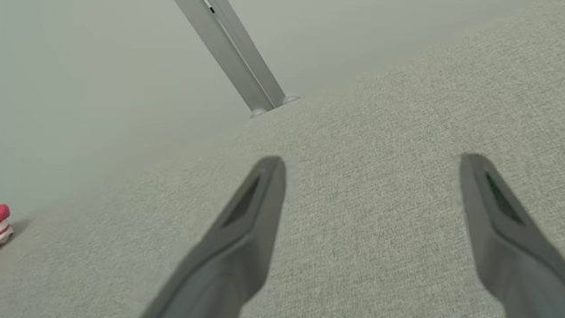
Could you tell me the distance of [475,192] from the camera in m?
0.09

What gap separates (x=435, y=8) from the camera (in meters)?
0.66

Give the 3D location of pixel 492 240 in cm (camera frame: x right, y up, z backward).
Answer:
(4.0, -1.6, -7.9)

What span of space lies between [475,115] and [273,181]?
0.750 feet

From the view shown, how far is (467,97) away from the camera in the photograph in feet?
0.99

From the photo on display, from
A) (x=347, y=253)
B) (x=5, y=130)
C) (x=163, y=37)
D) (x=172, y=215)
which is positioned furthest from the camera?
(x=5, y=130)

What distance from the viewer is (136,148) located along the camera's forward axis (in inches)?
35.69

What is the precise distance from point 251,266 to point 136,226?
0.34m

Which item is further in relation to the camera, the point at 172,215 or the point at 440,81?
the point at 172,215

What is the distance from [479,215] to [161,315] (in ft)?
0.20

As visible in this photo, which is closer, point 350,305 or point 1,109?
point 350,305

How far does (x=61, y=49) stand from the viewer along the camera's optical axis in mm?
788

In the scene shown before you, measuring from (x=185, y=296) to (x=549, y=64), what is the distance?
0.31 m

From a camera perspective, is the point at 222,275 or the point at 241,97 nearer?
the point at 222,275

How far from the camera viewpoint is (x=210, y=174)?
0.41 m

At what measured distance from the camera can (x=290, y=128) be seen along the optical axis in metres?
0.41

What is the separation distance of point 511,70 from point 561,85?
1.86 inches

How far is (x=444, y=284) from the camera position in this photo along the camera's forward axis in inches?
8.09

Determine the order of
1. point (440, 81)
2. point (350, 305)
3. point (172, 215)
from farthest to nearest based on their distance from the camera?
point (172, 215) > point (440, 81) > point (350, 305)

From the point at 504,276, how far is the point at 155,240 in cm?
32.3

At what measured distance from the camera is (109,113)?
861 millimetres

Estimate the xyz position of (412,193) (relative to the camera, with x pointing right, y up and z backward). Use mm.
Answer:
(79, -22, -258)

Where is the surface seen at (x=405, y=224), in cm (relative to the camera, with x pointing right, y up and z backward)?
(7.0, -3.8, -24.4)
